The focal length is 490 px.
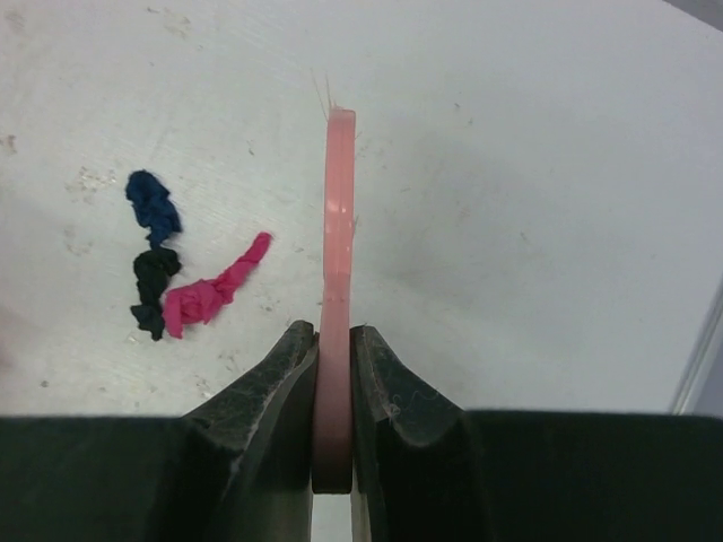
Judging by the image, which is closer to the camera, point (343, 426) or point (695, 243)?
point (343, 426)

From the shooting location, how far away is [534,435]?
32 millimetres

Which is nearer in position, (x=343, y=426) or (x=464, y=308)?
(x=343, y=426)

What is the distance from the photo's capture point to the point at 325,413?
113mm

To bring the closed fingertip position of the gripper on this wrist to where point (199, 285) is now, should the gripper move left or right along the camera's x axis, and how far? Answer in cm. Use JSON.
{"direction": "left", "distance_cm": 11.8}

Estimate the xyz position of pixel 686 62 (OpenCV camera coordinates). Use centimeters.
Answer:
(28.5, -18.3, 43.6)

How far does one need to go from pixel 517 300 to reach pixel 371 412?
36.0 cm

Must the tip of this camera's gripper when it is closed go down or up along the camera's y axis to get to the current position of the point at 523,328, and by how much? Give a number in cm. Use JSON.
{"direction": "down", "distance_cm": 3.0}

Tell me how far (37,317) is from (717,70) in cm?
60.7

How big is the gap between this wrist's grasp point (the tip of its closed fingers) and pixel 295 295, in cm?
24.6

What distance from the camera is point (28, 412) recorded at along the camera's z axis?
363 millimetres

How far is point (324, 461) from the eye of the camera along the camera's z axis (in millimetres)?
110

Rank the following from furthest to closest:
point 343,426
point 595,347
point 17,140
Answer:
point 595,347 → point 17,140 → point 343,426

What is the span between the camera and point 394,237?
401mm

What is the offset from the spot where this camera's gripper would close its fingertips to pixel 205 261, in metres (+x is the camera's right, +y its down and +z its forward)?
(-0.114, -0.026, 0.233)

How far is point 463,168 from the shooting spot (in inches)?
16.12

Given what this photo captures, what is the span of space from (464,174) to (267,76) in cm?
17.9

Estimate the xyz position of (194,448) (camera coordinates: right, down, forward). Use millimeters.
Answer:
(-12, 13, 34)

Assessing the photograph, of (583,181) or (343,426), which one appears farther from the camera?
(583,181)

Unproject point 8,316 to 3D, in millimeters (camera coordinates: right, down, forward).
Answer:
(-271, 35, 362)

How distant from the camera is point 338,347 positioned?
0.403 ft

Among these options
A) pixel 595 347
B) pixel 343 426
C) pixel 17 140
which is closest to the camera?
pixel 343 426

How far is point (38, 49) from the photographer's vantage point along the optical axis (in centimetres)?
36.8

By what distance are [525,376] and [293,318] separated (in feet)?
0.655

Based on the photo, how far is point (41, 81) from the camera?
1.206 feet

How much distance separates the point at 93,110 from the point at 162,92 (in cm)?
5.5

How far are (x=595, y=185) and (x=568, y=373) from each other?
16.1 cm
